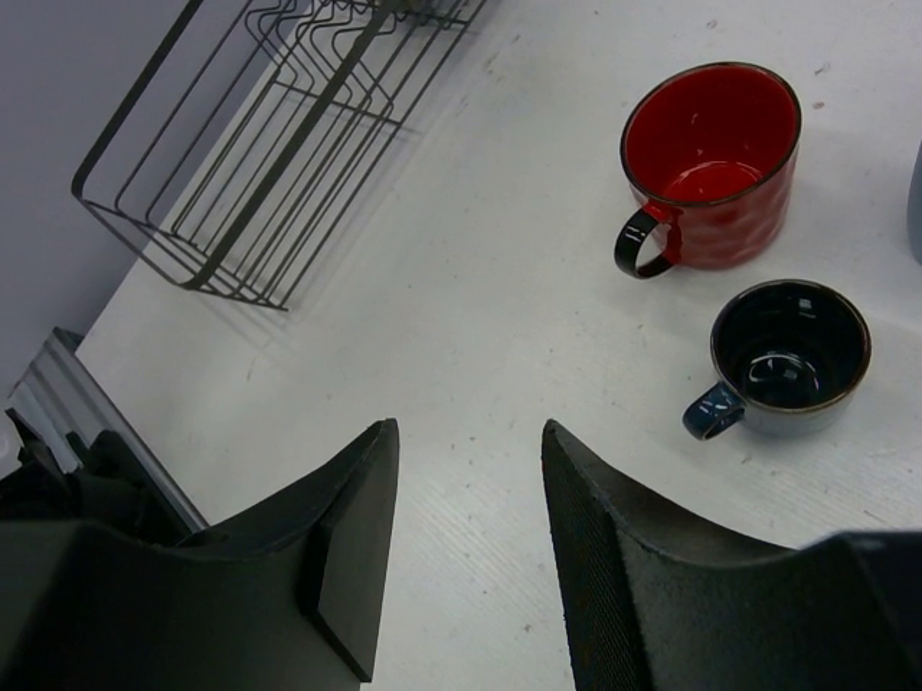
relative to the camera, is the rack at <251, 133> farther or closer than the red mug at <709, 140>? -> Farther.
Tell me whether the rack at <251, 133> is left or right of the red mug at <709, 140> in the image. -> Left.
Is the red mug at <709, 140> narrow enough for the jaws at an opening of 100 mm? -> Yes.
